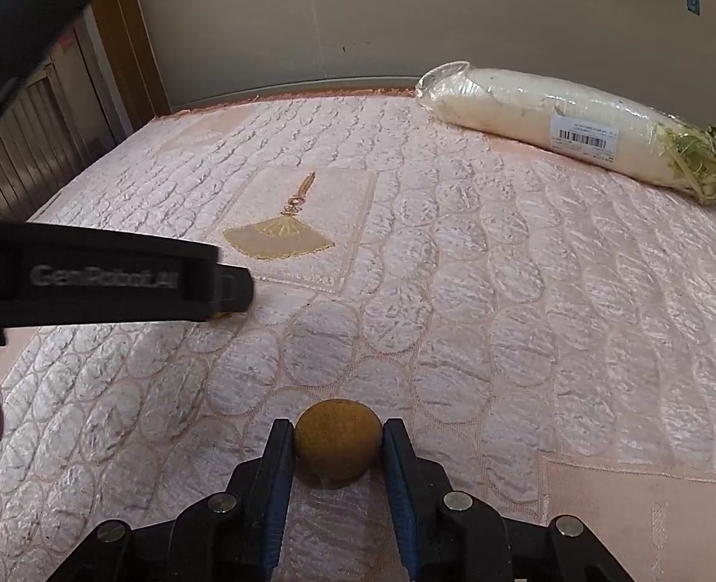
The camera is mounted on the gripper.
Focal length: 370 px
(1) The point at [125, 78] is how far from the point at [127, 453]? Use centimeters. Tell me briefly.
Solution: They're about 77.6 centimetres apart.
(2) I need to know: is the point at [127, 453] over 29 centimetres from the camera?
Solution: no
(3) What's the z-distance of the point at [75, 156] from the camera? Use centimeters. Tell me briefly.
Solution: Roughly 53.2 centimetres.
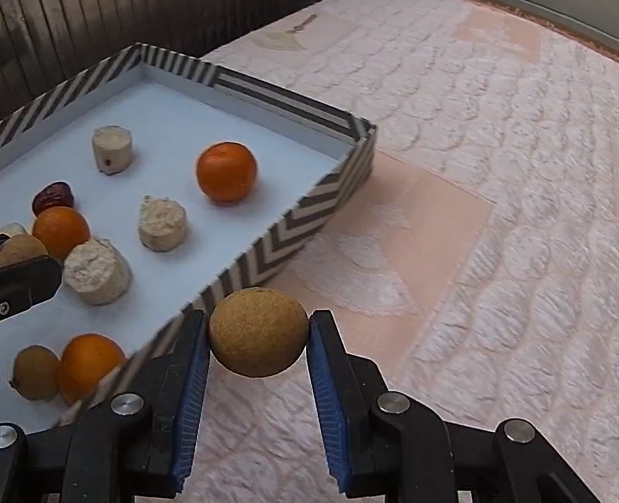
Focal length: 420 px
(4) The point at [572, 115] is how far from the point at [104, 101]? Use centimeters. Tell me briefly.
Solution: They're about 41.3 centimetres apart.
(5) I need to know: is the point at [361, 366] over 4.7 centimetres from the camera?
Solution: yes
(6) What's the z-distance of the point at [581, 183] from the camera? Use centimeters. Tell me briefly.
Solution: Roughly 25.7 centimetres.
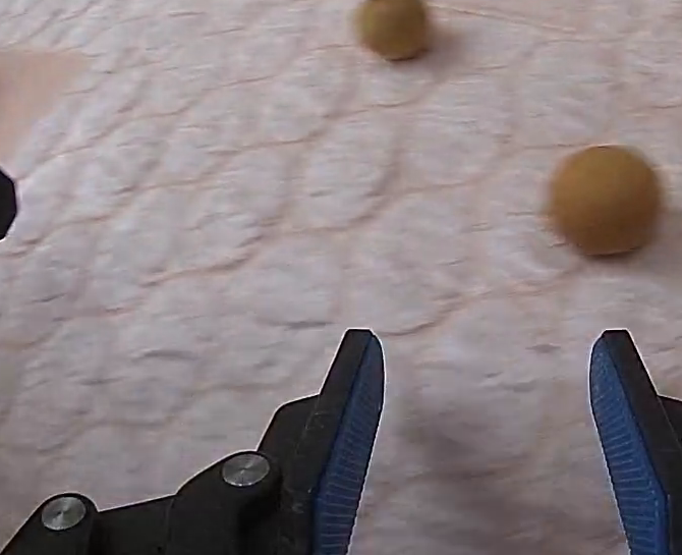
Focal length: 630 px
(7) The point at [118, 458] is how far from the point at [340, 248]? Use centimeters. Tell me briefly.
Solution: They're about 8.3 centimetres apart.
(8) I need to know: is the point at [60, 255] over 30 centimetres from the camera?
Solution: no
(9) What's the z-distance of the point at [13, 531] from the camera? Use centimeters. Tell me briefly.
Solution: Roughly 15.0 centimetres.
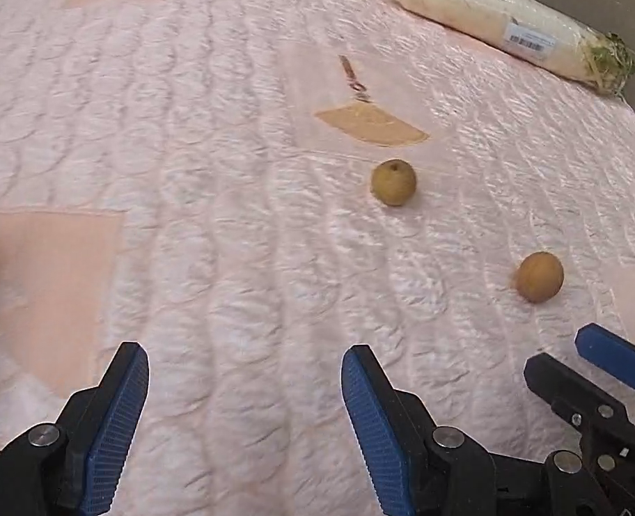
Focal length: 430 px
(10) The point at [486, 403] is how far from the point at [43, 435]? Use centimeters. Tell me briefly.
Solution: They're about 17.4 centimetres apart.
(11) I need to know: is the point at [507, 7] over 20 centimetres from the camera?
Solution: yes
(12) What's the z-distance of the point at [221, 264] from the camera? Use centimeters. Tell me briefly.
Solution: Roughly 18.5 centimetres.
